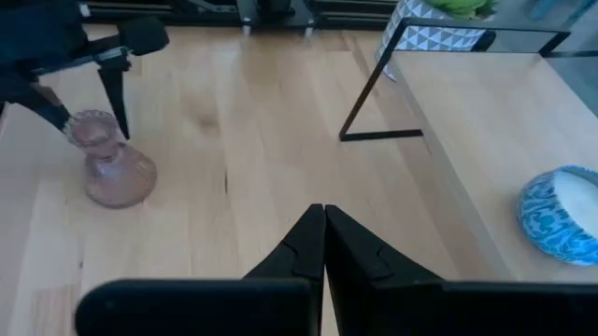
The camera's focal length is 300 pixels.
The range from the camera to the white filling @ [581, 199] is 0.192 m.
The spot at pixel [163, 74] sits 0.413 m from the camera.
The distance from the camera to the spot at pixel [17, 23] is 0.212 m.
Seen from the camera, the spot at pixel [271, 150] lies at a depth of 0.383 m.
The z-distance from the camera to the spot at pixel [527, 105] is 0.290 m.
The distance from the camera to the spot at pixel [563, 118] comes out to 0.290 m.
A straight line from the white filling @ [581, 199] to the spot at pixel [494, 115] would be 0.105 m long.
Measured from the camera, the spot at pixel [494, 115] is 0.272 m away.
